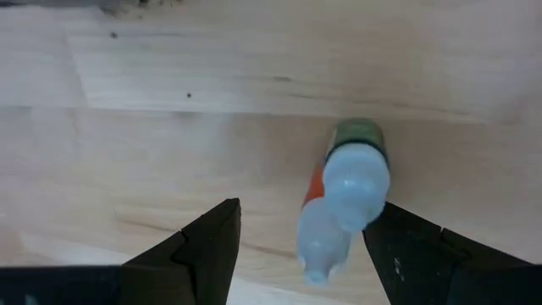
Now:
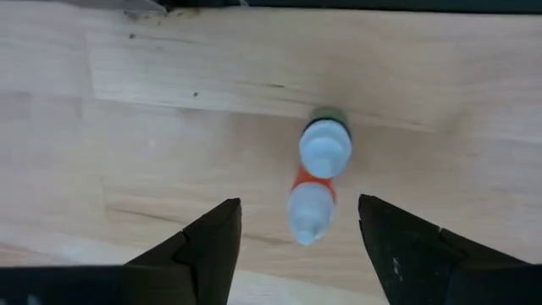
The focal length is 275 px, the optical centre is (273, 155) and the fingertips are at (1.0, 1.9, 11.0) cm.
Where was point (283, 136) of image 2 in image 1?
[297, 140]
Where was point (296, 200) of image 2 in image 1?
[307, 224]
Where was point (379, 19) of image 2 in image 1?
out of view
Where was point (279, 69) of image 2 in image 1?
[286, 58]
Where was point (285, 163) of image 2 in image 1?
[301, 170]
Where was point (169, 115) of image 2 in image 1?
[164, 121]
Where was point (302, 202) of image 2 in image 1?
[313, 230]
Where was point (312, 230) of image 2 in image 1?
[325, 269]
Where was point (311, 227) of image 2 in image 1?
[323, 265]
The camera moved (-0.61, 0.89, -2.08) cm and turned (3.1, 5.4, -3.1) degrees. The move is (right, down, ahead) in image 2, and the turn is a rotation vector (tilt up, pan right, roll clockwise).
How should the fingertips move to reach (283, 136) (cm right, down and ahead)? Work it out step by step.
Same point in image 1: (297, 140)
Lens distortion: small
Without the rotation = (297, 140) rotated by (-3.1, -5.4, 3.1) degrees = (271, 156)
Shift in y = 156 - 136 = 20 px
Pixels from centre = 156 - 155 = 1 px
Depth = (focal length * move down - pixels from centre * move ahead) / shift = (275 * 0.89 - 1 * (-2.08)) / 20 = (244.75 - (-2.08)) / 20 = 246.83 / 20 = 12.3 cm
Right of the camera = (x - centre x) * depth / focal length = (283 - 273) * 12.3 / 275 = 0.4 cm
Down from the camera = (y - centre y) * depth / focal length = (136 - 155) * 12.3 / 275 = -0.8 cm
Offset = (right, down, depth) - fingertips = (0.4, -0.8, 12.3) - (1.0, 1.9, 11.0) = (-0.6, -2.7, 1.3) cm
Would the fingertips close on that exact spot? no
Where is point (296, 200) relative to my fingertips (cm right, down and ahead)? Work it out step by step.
Same point in image 1: (307, 224)
Lens distortion: small
Without the rotation = (307, 224) rotated by (-3.1, -5.4, 3.1) degrees = (277, 241)
Shift in y = 241 - 200 = 41 px
Pixels from centre = 241 - 155 = 86 px
Depth = (focal length * move down - pixels from centre * move ahead) / shift = (275 * 0.89 - 86 * (-2.08)) / 41 = (244.75 - (-178.88)) / 41 = 423.63 / 41 = 10.3 cm
Right of the camera = (x - centre x) * depth / focal length = (296 - 273) * 10.3 / 275 = 0.9 cm
Down from the camera = (y - centre y) * depth / focal length = (200 - 155) * 10.3 / 275 = 1.7 cm
Offset = (right, down, depth) - fingertips = (0.9, 1.7, 10.3) - (1.0, 1.9, 11.0) = (-0.1, -0.2, -0.7) cm
Would the fingertips close on that exact spot? yes
